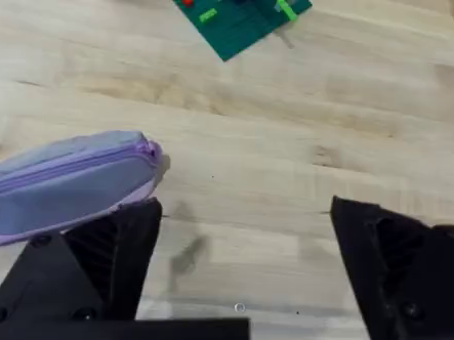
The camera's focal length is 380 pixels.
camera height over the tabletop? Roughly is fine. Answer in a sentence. It's 43 cm up.
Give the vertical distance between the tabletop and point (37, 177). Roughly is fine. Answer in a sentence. It's 10 cm up.
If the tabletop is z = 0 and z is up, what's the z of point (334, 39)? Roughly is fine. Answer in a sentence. Its height is 0 cm.
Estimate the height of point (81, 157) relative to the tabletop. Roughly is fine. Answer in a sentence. It's 10 cm up.
